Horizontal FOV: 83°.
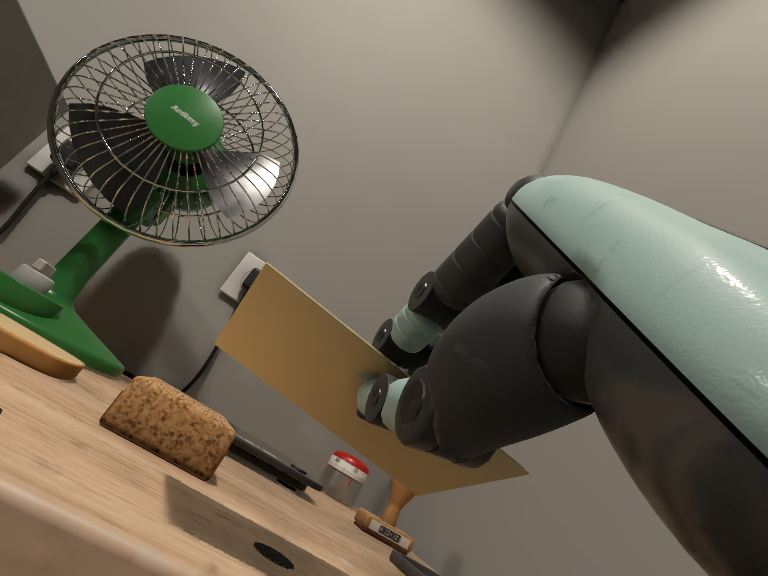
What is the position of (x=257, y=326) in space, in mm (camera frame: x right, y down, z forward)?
(-52, 16, 177)

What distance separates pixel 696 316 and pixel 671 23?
48.33 inches

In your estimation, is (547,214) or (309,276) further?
(309,276)

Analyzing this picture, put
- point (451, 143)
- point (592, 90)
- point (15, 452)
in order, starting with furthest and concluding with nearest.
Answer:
point (592, 90) → point (451, 143) → point (15, 452)

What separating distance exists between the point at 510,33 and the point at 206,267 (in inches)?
38.42

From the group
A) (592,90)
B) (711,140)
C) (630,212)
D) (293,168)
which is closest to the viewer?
(630,212)

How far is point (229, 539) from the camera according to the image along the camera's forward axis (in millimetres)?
160

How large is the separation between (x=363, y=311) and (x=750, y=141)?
612 millimetres

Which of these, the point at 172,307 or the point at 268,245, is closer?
the point at 172,307

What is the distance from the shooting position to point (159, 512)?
14.5 centimetres

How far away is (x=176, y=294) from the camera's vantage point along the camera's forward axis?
0.697m

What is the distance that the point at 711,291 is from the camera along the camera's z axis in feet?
0.182

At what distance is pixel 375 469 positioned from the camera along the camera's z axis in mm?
767

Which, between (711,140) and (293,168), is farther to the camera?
(711,140)

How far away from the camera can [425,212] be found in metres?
0.916

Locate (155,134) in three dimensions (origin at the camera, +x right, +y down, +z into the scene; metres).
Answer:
(-0.242, -0.163, 0.459)

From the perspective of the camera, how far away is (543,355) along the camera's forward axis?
7.5 cm

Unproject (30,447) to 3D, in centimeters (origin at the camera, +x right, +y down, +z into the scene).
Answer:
(-11.0, 4.9, 13.4)

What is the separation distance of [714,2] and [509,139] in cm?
44.4

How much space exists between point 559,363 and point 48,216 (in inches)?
31.27

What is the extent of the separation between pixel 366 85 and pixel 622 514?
0.864 m

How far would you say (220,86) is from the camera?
1.743 feet

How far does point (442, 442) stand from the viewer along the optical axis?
10.1cm
